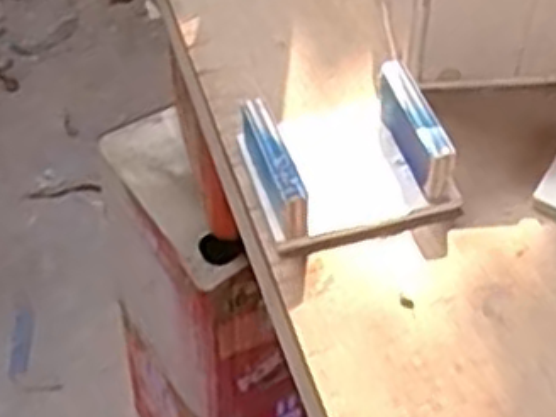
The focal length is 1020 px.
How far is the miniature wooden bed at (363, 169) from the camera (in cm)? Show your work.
Edge pixels: (252, 187), (447, 133)
Physical size ≈ 12.8 cm
Size in pixels = sqrt((447 - 252)^2 + (187 - 133)^2) = 202 px
Distance = focal length * physical size / size in pixels = 1020 * 12.8 / 202 = 64.6 cm
